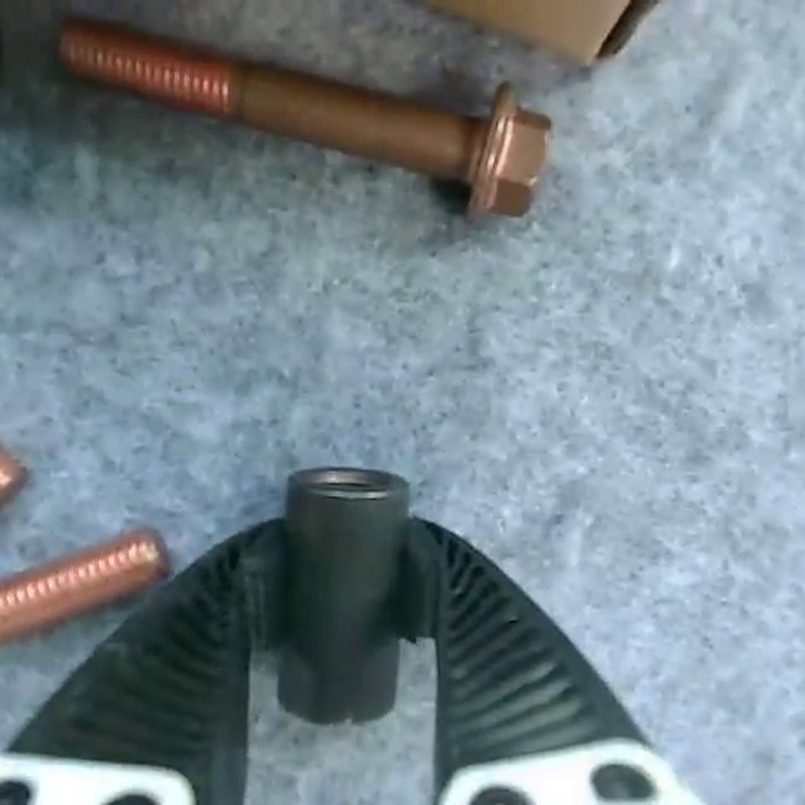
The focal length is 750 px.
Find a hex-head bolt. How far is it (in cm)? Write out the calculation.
Location: (495, 155)
Edge pixels: (136, 93), (545, 159)
Size in the image = √((545 − 136)² + (159 − 93)²) = 414 px
Real size ≈ 6.8 cm
Depth = focal length × real size / size in the image = 750 × 6.8 / 414 = 12.3 cm
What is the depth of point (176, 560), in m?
0.132
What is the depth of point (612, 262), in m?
0.134
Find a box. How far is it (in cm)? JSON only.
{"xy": [586, 32], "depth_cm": 12.6}
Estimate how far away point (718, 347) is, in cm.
13.5
